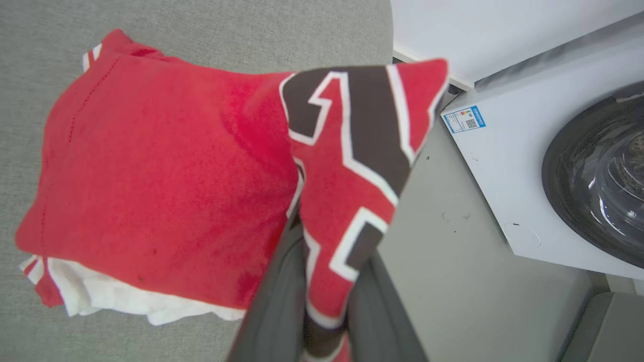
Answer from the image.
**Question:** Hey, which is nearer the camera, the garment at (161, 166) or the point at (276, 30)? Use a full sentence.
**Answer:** Between the garment at (161, 166) and the point at (276, 30), the one that comes first in depth is the garment at (161, 166).

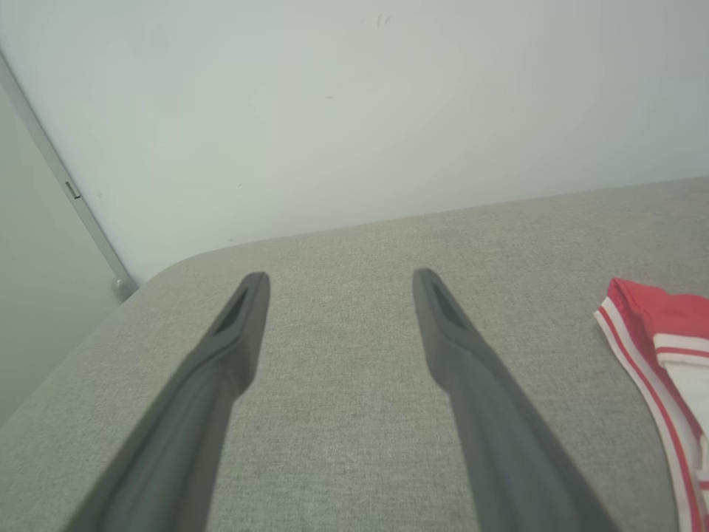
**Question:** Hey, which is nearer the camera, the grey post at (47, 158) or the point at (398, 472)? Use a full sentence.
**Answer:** Between the grey post at (47, 158) and the point at (398, 472), the one that comes first in depth is the point at (398, 472).

